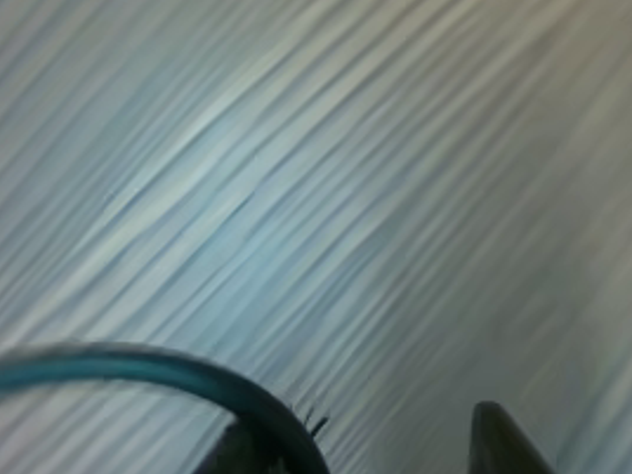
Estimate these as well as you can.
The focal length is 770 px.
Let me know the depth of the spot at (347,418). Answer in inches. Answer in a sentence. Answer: The spot at (347,418) appears at a camera distance of 10.2 in.
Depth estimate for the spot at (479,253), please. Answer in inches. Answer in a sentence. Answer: Seen from the camera, the spot at (479,253) lies at a depth of 10.2 in.
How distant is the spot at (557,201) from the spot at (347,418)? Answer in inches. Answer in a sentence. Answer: Between the spot at (347,418) and the spot at (557,201), the distance is 4.0 in.
